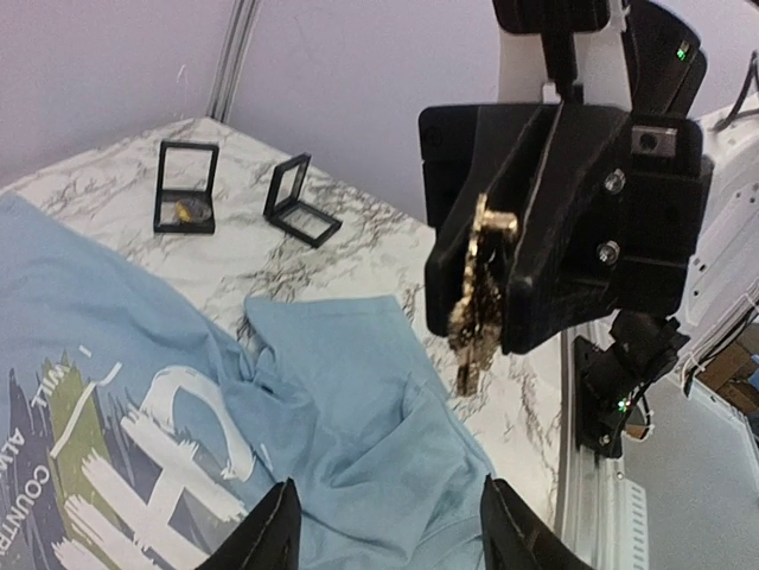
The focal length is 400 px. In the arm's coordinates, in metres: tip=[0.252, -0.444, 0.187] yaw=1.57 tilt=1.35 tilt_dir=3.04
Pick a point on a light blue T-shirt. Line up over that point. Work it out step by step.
Light blue T-shirt: pixel (146, 430)
Going straight down, the gripper lands: below the image
Error right in the image ≈ -0.110 m
Error up in the image ≈ 0.083 m
Image right, in the arm's axes = (cos(yaw), sin(yaw)) = (cos(1.57), sin(1.57)) = (0.001, 1.000)
Image up, in the arm's axes = (-sin(yaw), cos(yaw)) = (-1.000, 0.001)
Move = error right × image right + error up × image up = -0.110 × (0.001, 1.000) + 0.083 × (-1.000, 0.001) = (-0.083, -0.110) m
New position = tip + move = (0.252, -0.444) + (-0.083, -0.110) = (0.169, -0.554) m
Distance to move = √((-0.083)² + (-0.110)²) = 0.138 m
Already lined up (within 0.02 m)? 0.138 ≥ 0.02, so no
